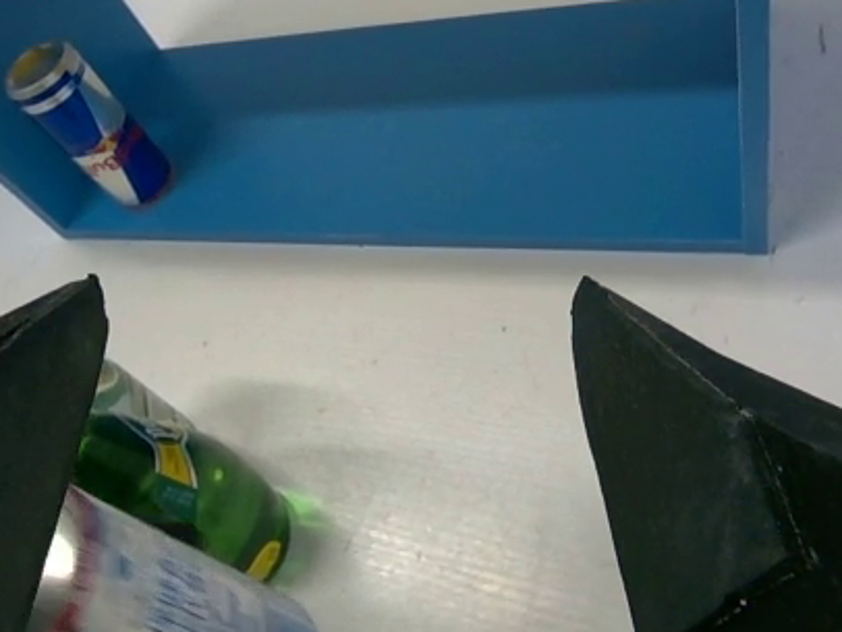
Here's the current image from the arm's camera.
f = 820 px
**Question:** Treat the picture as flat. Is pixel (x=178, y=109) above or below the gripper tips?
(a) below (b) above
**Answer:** b

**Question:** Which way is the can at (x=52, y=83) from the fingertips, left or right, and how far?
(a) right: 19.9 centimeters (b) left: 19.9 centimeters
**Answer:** b

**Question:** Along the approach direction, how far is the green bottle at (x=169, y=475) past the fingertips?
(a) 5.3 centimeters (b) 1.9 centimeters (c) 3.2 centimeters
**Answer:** a

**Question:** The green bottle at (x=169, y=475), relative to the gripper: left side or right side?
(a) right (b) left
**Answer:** b

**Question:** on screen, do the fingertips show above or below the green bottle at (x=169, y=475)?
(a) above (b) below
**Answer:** a

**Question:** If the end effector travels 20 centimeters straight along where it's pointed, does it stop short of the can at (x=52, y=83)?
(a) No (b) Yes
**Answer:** b

